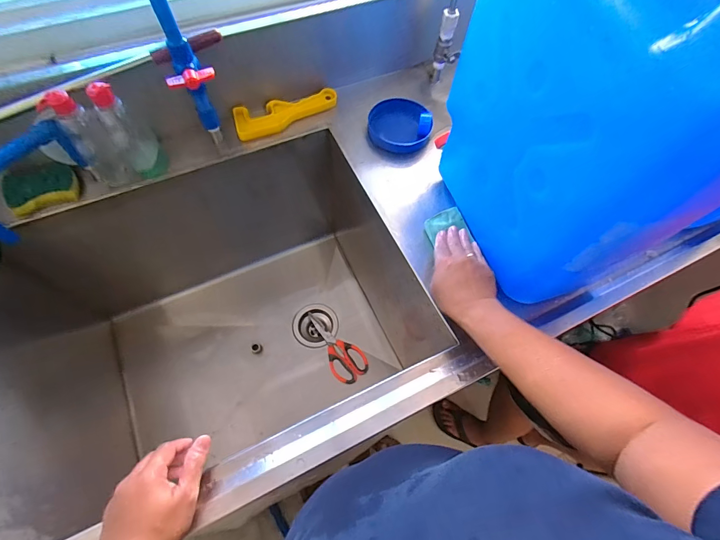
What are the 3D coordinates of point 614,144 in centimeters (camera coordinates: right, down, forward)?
(20.5, -10.1, 28.5)

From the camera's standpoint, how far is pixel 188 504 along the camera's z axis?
0.376m

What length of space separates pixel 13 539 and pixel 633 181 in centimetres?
75.4

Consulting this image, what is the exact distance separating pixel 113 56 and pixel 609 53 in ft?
2.100

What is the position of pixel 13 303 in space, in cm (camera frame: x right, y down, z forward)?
(-56.5, 5.5, 57.7)

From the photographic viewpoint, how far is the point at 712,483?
0.688ft

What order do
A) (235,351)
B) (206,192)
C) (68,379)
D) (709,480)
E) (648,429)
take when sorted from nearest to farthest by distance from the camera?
1. (709,480)
2. (648,429)
3. (68,379)
4. (235,351)
5. (206,192)

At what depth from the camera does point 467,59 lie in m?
0.447

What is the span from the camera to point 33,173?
58.2cm

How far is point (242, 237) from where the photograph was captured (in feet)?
3.943

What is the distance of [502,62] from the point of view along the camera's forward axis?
1.253ft

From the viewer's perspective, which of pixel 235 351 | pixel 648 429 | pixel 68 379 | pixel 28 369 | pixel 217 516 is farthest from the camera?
pixel 235 351

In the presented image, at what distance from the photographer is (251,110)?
659 mm

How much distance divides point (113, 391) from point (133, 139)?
0.530m

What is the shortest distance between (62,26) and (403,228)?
1.958 ft

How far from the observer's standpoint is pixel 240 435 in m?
0.784

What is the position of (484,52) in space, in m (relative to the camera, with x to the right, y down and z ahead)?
(0.144, -0.252, 0.410)

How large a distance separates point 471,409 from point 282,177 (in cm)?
99.0

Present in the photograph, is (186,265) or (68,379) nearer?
(68,379)

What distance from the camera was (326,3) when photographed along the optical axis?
651mm

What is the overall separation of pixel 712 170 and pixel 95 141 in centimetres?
72.1

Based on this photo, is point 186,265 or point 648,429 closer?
point 648,429

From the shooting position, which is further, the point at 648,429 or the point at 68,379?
the point at 68,379
